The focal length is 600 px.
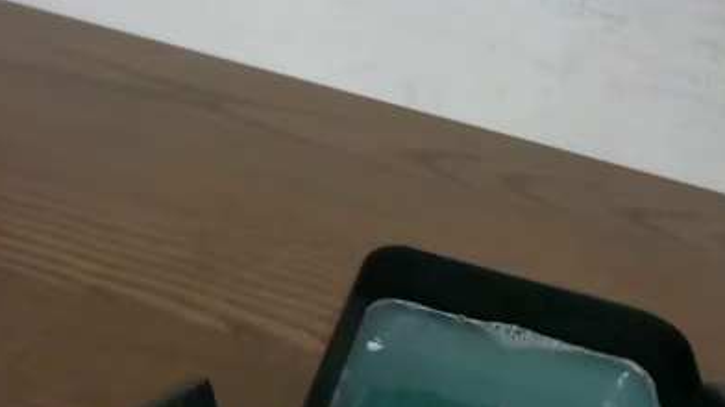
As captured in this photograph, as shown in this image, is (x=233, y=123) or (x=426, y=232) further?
(x=233, y=123)

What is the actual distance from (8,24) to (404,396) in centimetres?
56.2

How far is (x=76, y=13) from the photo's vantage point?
0.672m

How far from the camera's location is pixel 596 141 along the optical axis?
59.2 cm

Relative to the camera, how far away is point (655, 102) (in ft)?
1.834

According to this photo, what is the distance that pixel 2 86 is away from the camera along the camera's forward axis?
1.743 ft

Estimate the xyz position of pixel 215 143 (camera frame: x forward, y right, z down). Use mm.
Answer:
(504, -115, -48)

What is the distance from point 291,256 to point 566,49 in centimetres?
34.3

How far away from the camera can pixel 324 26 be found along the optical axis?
1.996ft

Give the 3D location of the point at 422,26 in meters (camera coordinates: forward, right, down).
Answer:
(0.583, 0.060, -0.172)

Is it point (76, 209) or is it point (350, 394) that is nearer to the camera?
point (350, 394)

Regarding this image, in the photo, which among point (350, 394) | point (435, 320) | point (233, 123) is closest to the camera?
point (350, 394)

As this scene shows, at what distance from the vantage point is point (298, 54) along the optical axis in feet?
2.062

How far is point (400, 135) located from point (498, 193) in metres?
0.115

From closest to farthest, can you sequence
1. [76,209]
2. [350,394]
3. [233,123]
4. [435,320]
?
[350,394], [435,320], [76,209], [233,123]

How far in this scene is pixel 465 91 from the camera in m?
0.602

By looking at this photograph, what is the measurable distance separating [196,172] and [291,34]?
0.221 metres

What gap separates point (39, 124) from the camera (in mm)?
487

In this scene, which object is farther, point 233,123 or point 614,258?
point 233,123

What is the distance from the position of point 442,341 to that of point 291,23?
0.397 metres

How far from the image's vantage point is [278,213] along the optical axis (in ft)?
1.434

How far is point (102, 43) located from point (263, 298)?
0.399 meters

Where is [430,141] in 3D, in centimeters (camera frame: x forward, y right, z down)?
(56.6, 6.5, -5.9)
